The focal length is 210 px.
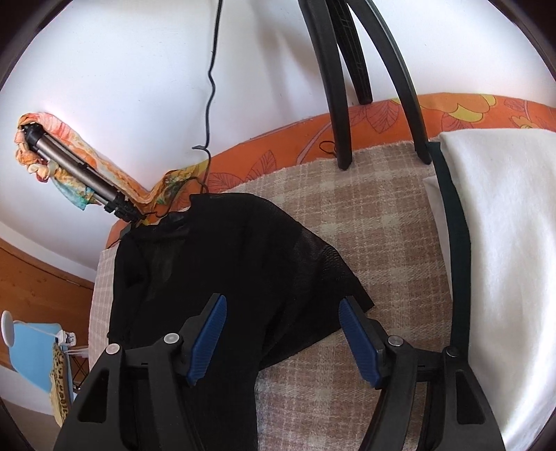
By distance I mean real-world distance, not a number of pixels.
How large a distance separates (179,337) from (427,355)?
101 mm

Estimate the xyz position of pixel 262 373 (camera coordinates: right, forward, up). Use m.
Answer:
(-0.012, 0.133, -0.096)

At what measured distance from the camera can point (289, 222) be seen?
161 mm

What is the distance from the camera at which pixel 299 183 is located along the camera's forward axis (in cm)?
18.3

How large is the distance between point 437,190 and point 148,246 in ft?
1.129

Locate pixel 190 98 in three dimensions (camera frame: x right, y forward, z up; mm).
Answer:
(-103, 194, 166)

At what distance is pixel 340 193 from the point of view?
0.519 ft

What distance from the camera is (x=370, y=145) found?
16.9 cm

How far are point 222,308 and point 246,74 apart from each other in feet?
0.720

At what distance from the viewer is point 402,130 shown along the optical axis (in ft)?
0.519

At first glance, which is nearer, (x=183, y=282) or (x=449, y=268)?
(x=449, y=268)

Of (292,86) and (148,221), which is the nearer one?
(292,86)

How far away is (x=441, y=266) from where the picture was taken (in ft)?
0.339

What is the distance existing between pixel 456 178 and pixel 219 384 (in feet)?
0.605

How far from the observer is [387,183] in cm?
14.1

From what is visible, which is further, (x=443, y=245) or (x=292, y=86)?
(x=292, y=86)

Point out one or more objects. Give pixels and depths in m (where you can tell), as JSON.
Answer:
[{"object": "white cloth", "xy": [504, 260]}, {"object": "blanket", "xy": [400, 243], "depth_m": 0.123}, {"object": "orange floral cover", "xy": [379, 122], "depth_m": 0.175}, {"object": "tripod leg", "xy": [80, 173]}]

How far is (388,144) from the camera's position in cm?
15.2
